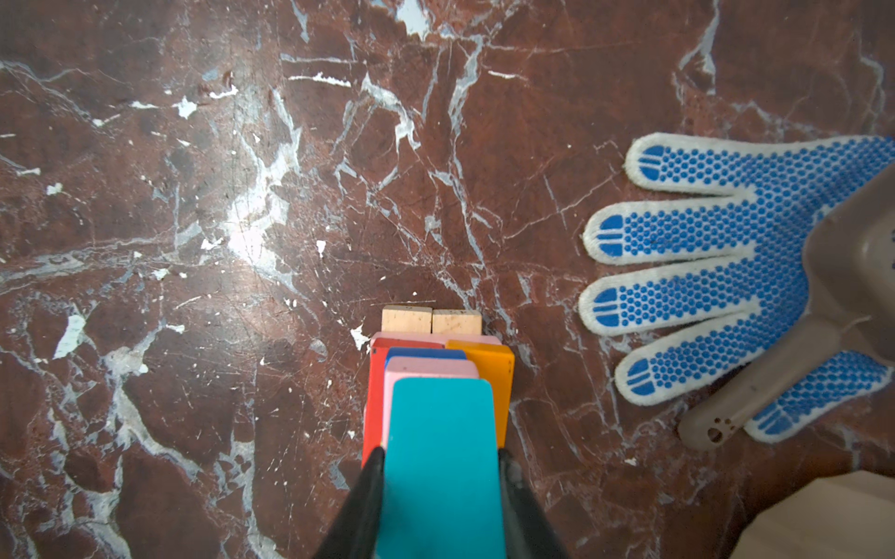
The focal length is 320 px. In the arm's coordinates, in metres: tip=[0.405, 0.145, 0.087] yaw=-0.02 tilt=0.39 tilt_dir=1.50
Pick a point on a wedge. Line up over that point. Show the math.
Wedge: at (441, 416)
Spot straight below the gripper: (432, 462)
Gap right in the image ~ 0.002 m
Gap up in the image ~ 0.015 m
Image right, in the arm's axes = (cos(yaw), sin(yaw)) = (cos(-0.02), sin(-0.02)) = (1.000, -0.020)
Image up, in the arm's axes = (-sin(yaw), cos(yaw)) = (0.020, 1.000)
Move = gap right * image right + gap up * image up = 0.002 * (1.000, -0.020) + 0.015 * (0.020, 1.000) = (0.002, 0.015) m
New position = tip + move = (0.405, 0.145) + (0.002, 0.015) = (0.407, 0.160) m
Distance to move = sqrt(0.002**2 + 0.015**2) = 0.015 m
Lined up before moving (within 0.02 m)? 0.015 < 0.02, so yes
